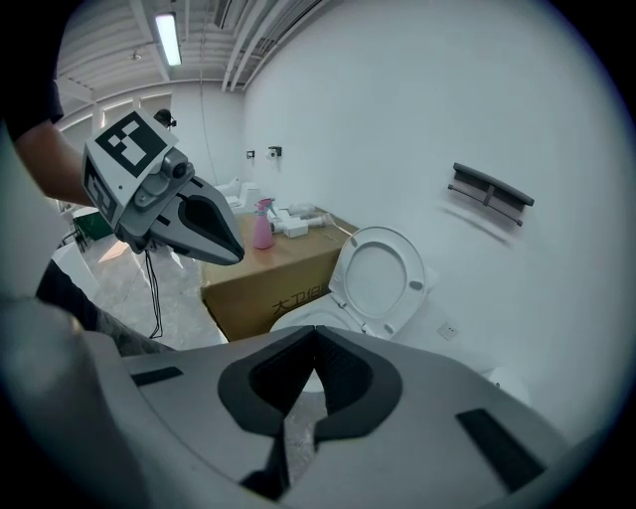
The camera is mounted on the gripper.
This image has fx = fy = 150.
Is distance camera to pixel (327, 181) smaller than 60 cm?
No
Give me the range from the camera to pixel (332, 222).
90.6 cm
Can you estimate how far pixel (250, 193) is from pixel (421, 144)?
192.1 cm
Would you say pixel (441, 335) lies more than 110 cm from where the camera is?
No
